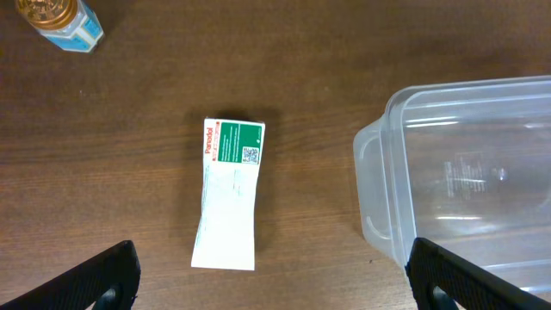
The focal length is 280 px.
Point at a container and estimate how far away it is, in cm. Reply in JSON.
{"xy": [452, 154], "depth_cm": 27.7}
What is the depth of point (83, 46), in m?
0.246
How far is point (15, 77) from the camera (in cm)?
25.3
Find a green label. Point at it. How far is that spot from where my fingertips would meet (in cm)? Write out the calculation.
Where the fingertips would meet: at (274, 254), depth ≈ 9.5 cm
Green label: at (239, 150), depth ≈ 23.1 cm
Ahead = object depth − fingertip depth = 23.1 − 9.5 = 13.6 cm
Right of the fingertips ≈ -3.0 cm
Down from the fingertips ≈ -3.8 cm
Total distance = √(ahead² + right² + down²) = √(13.6² + (-3.0)² + (-3.8)²) = 14.4 cm
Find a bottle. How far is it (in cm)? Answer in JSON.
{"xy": [62, 18], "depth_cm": 21.3}
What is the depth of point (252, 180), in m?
0.228
